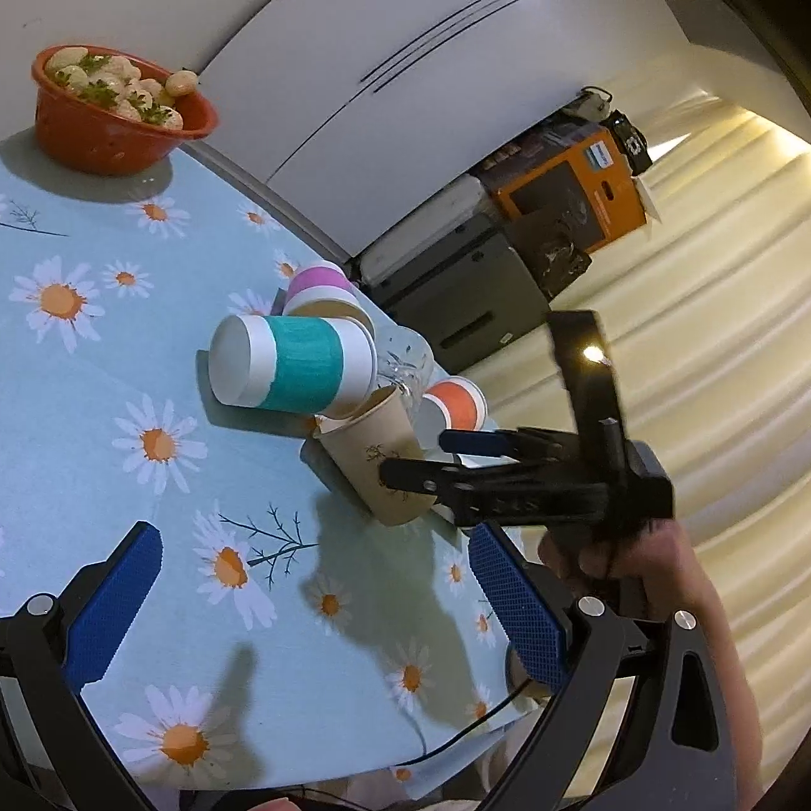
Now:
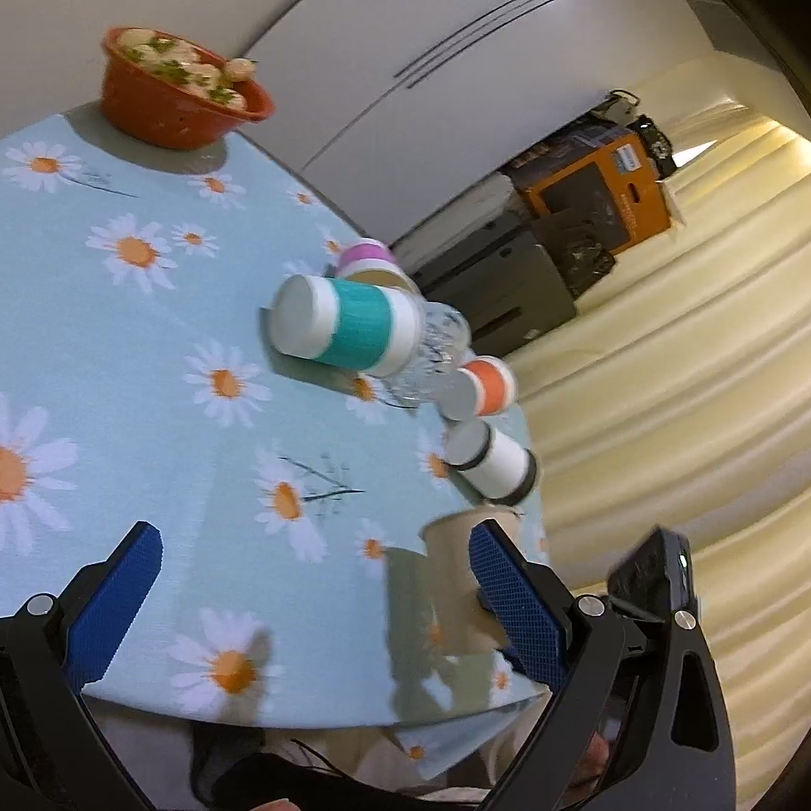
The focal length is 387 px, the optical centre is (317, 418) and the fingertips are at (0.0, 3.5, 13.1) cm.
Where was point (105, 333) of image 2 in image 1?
[28, 400]
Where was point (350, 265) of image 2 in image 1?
[298, 295]
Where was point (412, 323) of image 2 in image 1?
[364, 358]
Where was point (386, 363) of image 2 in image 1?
[337, 404]
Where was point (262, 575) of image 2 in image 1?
[207, 647]
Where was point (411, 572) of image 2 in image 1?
[373, 623]
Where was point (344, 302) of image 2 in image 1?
[284, 344]
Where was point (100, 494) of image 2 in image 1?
[32, 579]
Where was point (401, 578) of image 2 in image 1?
[362, 630]
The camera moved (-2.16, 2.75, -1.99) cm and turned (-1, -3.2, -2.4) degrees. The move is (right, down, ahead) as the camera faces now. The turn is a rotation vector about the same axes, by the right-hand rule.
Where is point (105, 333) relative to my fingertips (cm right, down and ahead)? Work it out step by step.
Match in image 1: (28, 400)
Lens distortion: too large to triangulate
Depth by eye ~ 17.4 cm
Right of the camera ~ -10.9 cm
Down from the camera ~ -4.4 cm
From the fingertips = (right, down, depth) - fingertips = (-10.9, -4.4, 17.4) - (0.0, 3.5, 13.1) = (-10.9, -7.9, 4.3) cm
Between the fingers? no
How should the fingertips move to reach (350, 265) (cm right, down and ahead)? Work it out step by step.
Match in image 1: (298, 295)
Lens distortion: too large to triangulate
Depth by eye ~ 30.0 cm
Right of the camera ~ 2.8 cm
Down from the camera ~ -12.6 cm
From the fingertips = (right, down, depth) - fingertips = (2.8, -12.6, 30.0) - (0.0, 3.5, 13.1) = (2.8, -16.1, 16.9) cm
Between the fingers? no
